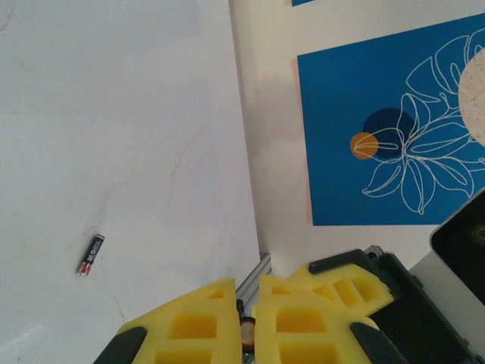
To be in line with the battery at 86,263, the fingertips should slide 16.0 centimeters left.
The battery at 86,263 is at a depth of 29.7 centimeters.
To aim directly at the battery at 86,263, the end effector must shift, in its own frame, down.
